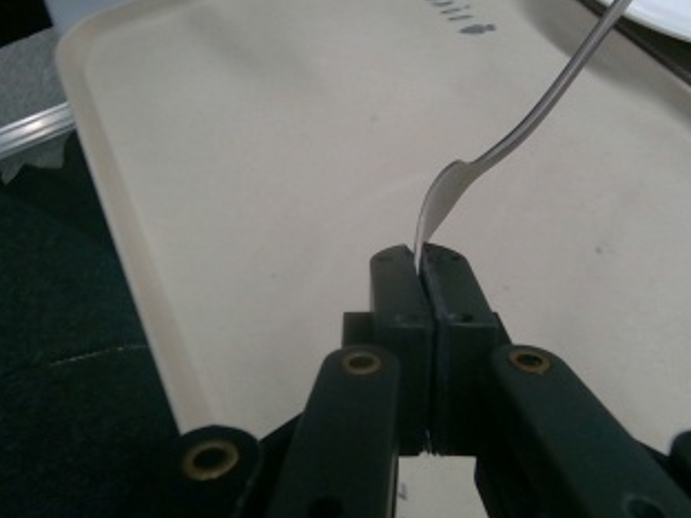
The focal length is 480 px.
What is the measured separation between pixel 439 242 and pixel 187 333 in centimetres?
11.2

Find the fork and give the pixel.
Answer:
(523, 127)

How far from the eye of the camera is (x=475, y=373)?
0.077 metres

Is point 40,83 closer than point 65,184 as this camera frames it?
No

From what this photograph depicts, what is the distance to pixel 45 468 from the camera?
0.173m

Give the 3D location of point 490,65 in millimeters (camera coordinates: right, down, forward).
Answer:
(78, -105, 255)

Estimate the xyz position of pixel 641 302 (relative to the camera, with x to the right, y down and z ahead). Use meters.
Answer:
(0.118, 0.017, 0.185)

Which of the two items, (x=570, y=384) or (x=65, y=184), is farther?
(x=65, y=184)

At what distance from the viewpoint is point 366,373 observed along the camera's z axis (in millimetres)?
69

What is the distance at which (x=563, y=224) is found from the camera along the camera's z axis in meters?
0.205

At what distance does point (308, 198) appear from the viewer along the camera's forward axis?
0.737ft

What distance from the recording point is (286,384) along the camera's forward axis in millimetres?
185

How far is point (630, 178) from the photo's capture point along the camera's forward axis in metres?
0.212

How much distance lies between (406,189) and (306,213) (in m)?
0.047

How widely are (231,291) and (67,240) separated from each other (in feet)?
0.370

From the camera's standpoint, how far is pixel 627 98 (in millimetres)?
234

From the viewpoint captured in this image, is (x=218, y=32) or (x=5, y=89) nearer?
(x=218, y=32)

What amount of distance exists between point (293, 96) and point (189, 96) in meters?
0.057
